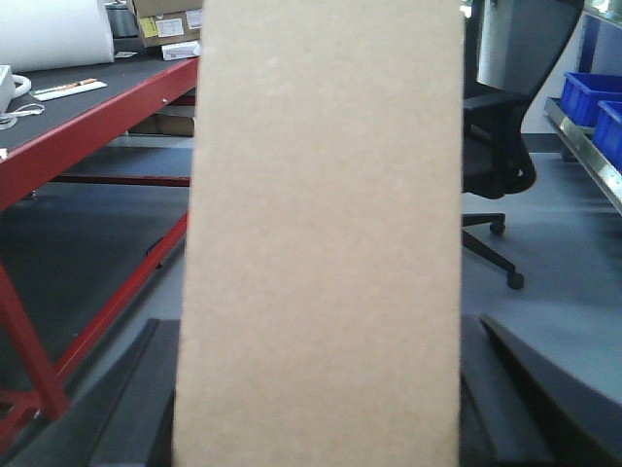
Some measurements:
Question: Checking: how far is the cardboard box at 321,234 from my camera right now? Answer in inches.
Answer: 3.3

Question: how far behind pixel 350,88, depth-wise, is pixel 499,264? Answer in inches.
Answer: 58.6

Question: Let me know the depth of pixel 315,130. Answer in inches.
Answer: 3.3

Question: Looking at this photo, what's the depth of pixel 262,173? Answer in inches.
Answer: 3.3

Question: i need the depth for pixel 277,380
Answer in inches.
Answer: 3.2

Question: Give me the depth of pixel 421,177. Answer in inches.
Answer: 3.2

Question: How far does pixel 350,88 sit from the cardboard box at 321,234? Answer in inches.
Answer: 1.0

